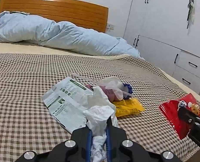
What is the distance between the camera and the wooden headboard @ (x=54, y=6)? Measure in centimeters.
167.9 cm

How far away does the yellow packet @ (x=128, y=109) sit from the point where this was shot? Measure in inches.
15.2 in

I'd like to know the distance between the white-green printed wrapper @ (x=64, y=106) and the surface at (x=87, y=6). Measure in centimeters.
200.7 cm

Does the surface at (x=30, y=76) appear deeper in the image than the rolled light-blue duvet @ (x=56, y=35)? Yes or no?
no

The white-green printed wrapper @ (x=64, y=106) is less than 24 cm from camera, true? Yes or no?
no

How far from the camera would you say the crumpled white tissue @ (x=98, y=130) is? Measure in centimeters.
10.2 cm

